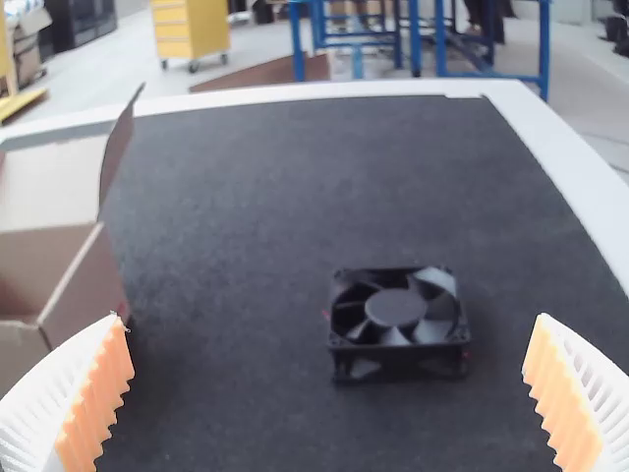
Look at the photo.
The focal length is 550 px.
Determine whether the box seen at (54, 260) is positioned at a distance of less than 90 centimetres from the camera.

Yes.

